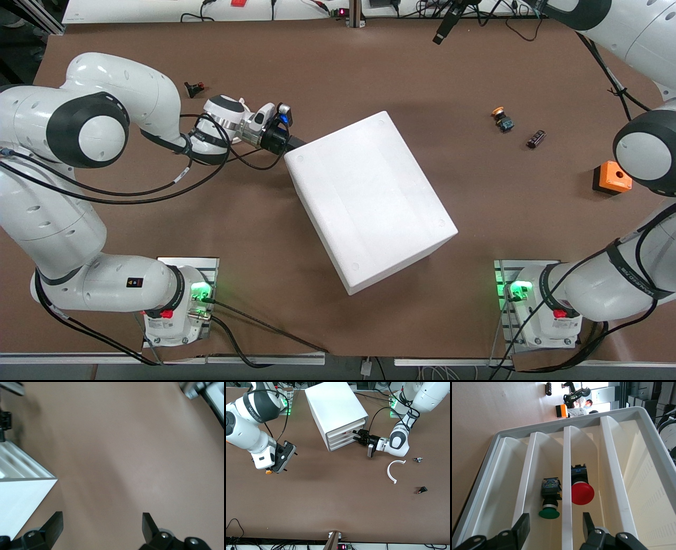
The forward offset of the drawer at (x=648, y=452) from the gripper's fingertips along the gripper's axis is 2.2 inches.
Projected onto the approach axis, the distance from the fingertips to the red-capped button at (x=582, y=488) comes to 1.1 inches.
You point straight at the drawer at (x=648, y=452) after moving 5.5 inches right and 3.2 inches up.
